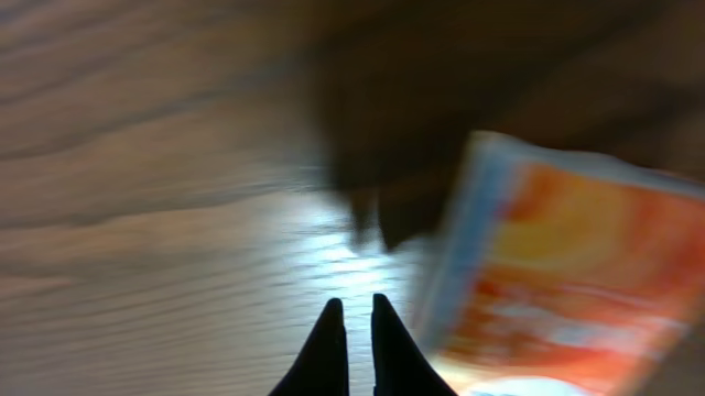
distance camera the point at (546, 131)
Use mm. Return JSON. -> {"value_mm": 92}
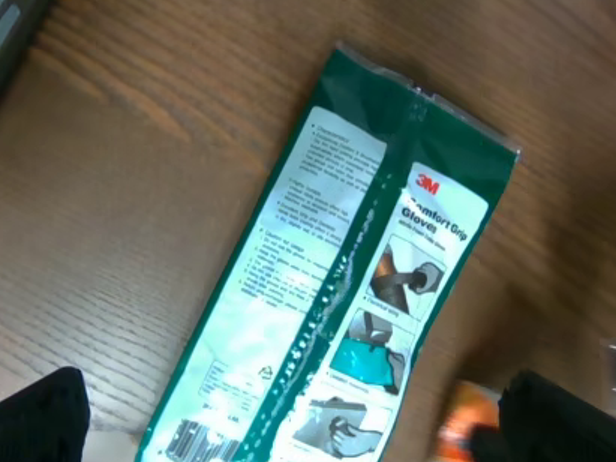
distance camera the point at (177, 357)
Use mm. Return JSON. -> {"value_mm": 316}
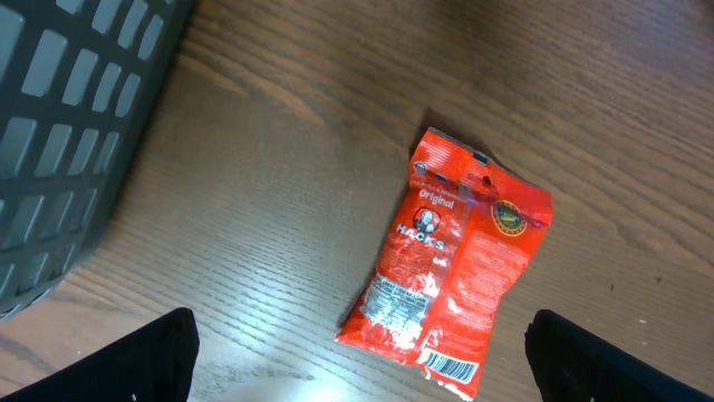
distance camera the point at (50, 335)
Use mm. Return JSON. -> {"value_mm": 270}
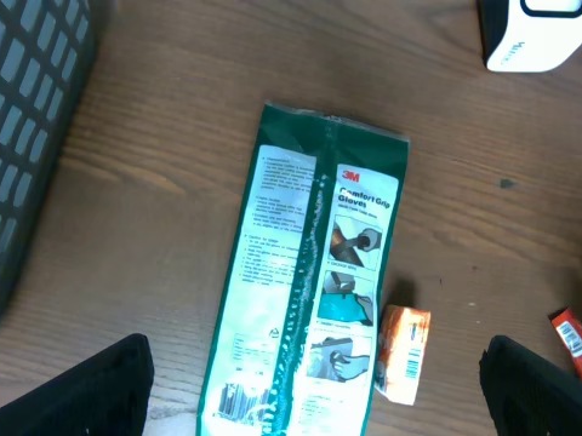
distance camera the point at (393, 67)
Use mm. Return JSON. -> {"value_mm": 410}
